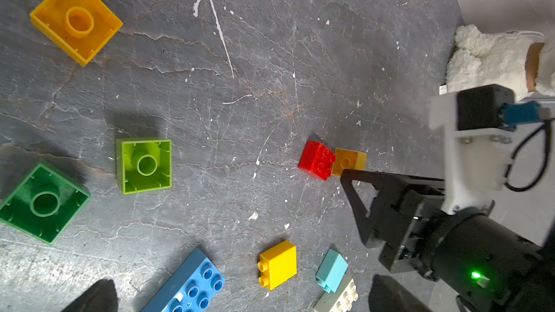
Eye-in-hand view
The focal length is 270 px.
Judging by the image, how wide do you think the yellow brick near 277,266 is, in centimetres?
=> 4.2 cm
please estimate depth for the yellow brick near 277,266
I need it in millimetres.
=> 270 mm
